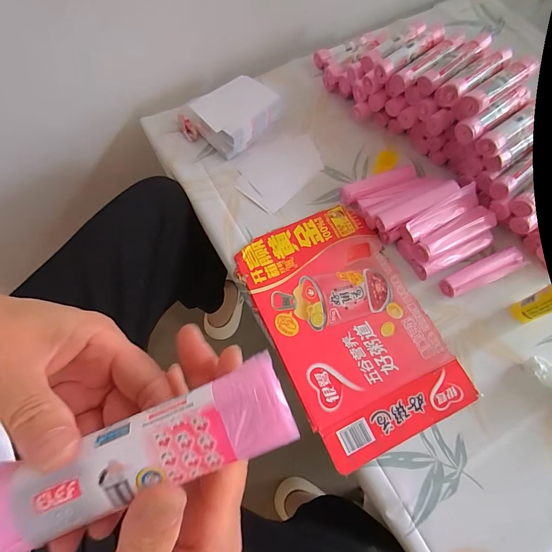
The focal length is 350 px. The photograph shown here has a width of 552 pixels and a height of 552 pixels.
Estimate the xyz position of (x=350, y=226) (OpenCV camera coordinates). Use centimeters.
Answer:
(11.1, -7.3, 51.9)

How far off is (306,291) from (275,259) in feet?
0.215

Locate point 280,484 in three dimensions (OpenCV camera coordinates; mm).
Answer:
(11, 460, 778)

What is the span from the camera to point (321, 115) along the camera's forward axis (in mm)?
606

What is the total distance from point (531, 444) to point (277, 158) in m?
0.516

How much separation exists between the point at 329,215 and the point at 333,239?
4.0 cm

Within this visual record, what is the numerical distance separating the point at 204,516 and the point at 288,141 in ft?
1.775

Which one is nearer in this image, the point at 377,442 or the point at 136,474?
the point at 136,474

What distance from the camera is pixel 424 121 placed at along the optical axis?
0.508 meters

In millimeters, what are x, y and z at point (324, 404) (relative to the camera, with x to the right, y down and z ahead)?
(59, 156, 427)

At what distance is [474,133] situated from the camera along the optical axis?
44.5 cm

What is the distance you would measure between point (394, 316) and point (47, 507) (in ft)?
1.362

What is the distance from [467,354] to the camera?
17.71 inches

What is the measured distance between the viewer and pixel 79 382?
0.185 metres

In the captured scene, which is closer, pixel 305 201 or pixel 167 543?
pixel 167 543

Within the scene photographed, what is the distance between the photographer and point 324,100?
2.035 feet

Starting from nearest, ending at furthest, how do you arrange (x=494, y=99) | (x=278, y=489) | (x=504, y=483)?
(x=504, y=483) → (x=494, y=99) → (x=278, y=489)

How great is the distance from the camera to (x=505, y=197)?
45.8 cm

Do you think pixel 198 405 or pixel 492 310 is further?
pixel 492 310

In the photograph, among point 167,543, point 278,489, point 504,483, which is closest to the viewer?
point 167,543

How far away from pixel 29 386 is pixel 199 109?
1.664ft

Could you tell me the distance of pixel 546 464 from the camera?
39.8 cm

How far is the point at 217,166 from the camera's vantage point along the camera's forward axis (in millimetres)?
562
